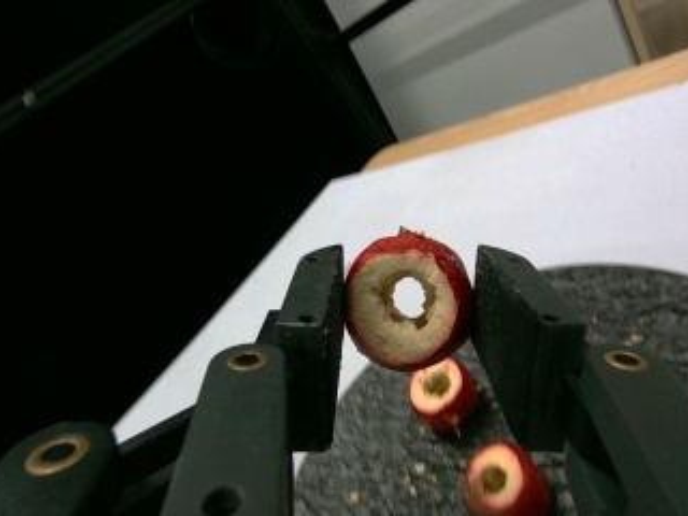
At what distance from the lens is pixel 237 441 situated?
52 millimetres

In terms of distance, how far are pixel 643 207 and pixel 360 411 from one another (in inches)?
7.27

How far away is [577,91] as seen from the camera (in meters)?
0.412

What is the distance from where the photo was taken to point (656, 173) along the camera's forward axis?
9.95 inches

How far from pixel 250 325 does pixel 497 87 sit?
4.381 feet

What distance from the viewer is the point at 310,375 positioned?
0.072 meters

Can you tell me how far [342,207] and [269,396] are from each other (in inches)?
19.33

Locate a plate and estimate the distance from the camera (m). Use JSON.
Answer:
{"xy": [377, 428], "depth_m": 0.225}

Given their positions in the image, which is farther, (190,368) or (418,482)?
(190,368)

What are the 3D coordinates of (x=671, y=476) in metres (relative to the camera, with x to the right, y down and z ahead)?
(0.033, 0.022, 0.044)

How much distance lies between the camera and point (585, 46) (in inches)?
49.10

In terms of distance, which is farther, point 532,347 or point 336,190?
point 336,190

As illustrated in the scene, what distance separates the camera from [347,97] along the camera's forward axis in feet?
4.898

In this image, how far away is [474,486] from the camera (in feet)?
0.520

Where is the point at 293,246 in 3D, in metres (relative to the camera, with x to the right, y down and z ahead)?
(-0.058, -0.014, 0.549)

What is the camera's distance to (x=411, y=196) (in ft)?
1.459

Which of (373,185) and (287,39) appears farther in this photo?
(287,39)

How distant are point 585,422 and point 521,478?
0.335ft
